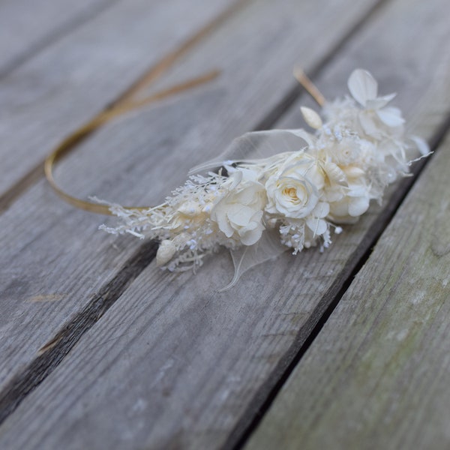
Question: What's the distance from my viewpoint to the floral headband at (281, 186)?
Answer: Roughly 17.0 in from the viewpoint.

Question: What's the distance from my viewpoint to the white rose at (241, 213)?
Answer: Roughly 16.9 in from the viewpoint.

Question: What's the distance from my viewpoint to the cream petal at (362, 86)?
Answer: Roughly 18.5 in from the viewpoint.

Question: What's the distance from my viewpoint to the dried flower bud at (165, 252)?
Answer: Roughly 17.4 in from the viewpoint.

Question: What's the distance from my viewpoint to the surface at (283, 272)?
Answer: Roughly 17.3 in from the viewpoint.

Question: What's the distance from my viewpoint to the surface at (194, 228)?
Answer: Roughly 17.4 in from the viewpoint.

